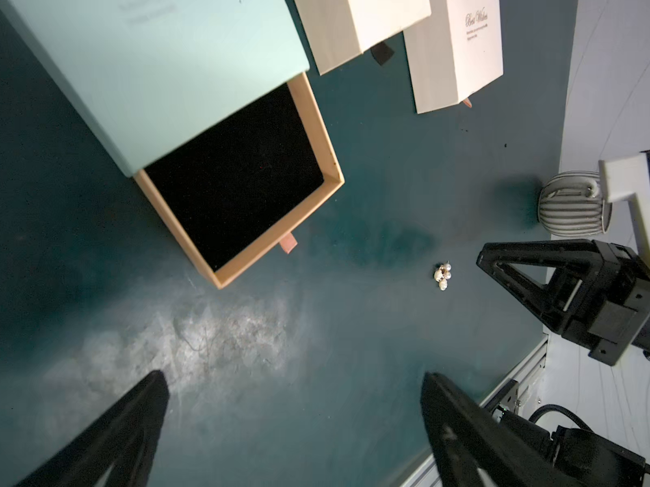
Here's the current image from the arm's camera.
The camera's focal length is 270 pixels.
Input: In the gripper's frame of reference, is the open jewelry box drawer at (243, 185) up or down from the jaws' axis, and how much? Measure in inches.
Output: Up: 1.8 in
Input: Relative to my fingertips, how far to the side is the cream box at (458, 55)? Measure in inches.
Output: Right: 4.7 in
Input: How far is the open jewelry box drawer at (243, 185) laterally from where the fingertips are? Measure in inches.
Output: Left: 1.1 in
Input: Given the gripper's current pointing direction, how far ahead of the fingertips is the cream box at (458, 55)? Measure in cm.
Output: ~17.2 cm
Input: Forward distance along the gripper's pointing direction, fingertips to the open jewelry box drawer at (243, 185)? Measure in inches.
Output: ~3.0 in
